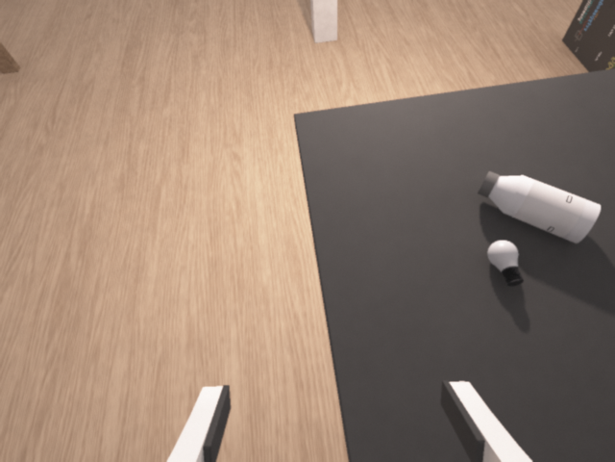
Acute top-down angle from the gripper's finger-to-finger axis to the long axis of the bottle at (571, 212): 35°
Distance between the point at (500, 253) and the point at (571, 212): 0.090m
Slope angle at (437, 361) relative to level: 0°
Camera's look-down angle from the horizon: 58°
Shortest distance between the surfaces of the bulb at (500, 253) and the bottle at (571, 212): 0.040m
